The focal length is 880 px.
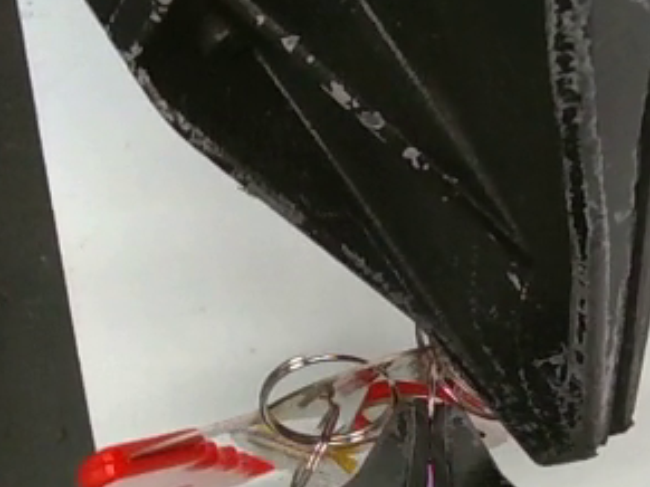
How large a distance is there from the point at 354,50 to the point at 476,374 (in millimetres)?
47

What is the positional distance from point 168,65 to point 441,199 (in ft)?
0.121

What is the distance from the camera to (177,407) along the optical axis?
305 mm

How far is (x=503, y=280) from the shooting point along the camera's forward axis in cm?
10.5

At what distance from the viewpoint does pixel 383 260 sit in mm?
118

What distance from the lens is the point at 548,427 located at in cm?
11.3

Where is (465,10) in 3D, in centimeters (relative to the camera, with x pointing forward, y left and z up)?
(8.9, -1.4, 2.3)

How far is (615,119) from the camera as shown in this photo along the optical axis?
8.5cm

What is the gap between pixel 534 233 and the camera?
0.097 m

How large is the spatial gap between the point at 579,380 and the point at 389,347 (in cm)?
21.9

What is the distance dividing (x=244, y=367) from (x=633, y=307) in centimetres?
22.1

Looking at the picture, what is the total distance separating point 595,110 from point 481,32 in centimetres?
1.5

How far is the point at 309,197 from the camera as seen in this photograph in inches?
4.60

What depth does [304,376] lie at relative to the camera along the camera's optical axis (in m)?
0.314

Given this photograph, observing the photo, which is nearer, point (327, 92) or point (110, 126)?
point (327, 92)

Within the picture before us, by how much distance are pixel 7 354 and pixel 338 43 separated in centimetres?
24.9

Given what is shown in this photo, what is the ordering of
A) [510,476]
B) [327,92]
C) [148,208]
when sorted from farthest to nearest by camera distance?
[148,208]
[510,476]
[327,92]

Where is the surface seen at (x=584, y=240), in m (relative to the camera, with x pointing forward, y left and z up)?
(0.092, -0.028, 0.000)

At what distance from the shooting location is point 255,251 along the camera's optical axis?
333 mm

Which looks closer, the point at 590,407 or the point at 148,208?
the point at 590,407

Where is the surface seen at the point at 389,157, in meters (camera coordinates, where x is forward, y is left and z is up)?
(0.106, -0.008, 0.010)

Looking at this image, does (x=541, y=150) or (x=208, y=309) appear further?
(x=208, y=309)

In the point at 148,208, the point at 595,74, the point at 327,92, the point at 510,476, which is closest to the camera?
the point at 595,74
